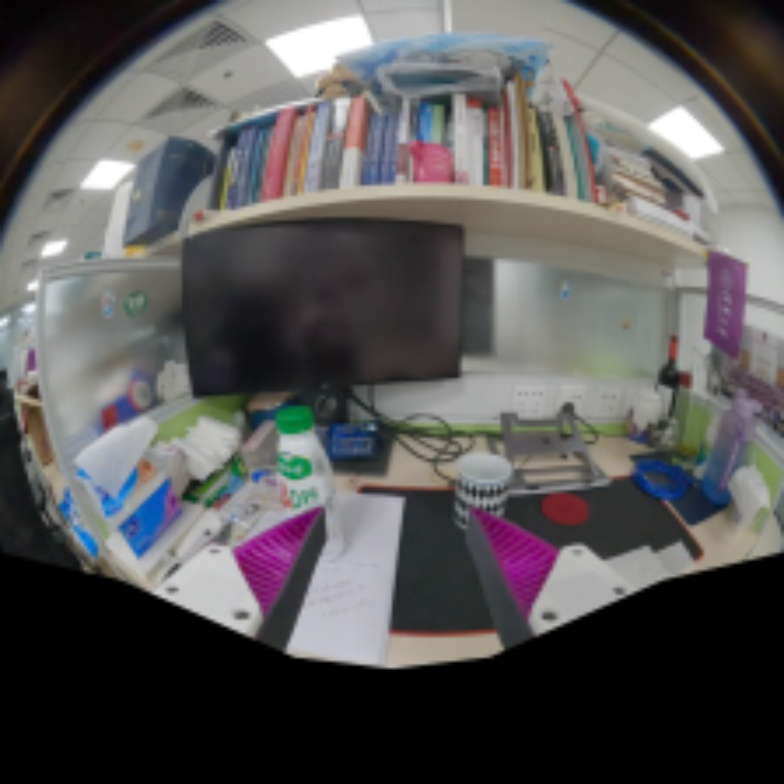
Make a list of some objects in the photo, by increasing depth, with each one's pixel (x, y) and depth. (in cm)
white paper sheet: [344, 614]; 27.3 cm
white bottle with green cap: [306, 474]; 29.6 cm
black desk mat: [439, 589]; 31.0 cm
black and white mug: [484, 477]; 40.9 cm
red round coaster: [565, 509]; 41.8 cm
book: [330, 152]; 42.3 cm
black computer monitor: [299, 306]; 52.9 cm

